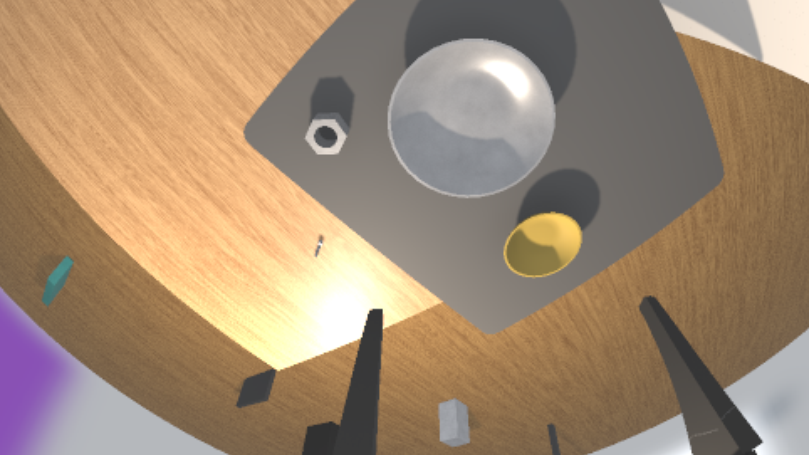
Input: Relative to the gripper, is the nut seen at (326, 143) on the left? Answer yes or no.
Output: yes
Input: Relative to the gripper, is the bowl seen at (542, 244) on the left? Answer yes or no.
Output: no
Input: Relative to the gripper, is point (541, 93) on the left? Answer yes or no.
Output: no
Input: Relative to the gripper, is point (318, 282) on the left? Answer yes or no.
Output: yes
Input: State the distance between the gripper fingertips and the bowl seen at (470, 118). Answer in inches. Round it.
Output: 11 in in a straight line.
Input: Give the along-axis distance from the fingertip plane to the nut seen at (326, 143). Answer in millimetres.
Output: That'd be 272 mm.
